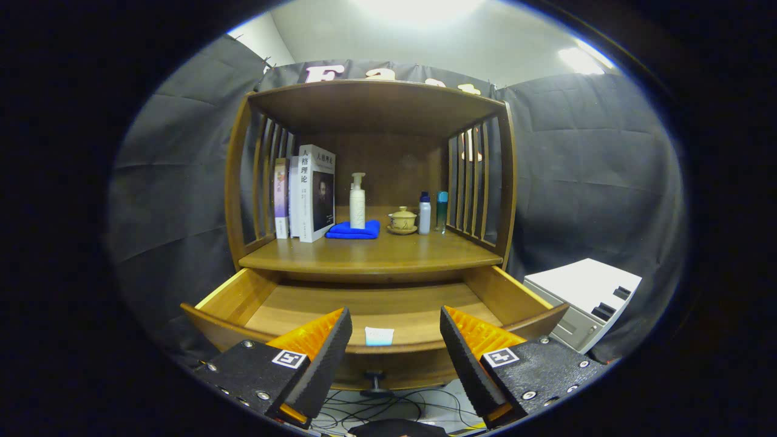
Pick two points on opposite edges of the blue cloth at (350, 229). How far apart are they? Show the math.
Actual span ~ 13.0 cm
Endpoints: (329, 229), (379, 229)
Span in the image = 379 - 329 = 50 px
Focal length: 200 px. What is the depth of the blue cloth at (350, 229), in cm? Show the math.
Depth = focal length * actual span / span in the image = 200 * 13.0 / 50 = 52.0 cm
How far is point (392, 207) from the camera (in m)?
0.649
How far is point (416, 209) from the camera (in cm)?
66.2
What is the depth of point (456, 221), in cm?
58.7
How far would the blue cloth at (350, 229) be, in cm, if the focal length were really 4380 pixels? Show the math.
Depth = focal length * actual span / span in the image = 4380 * 13.0 / 50 = 1138.8 cm
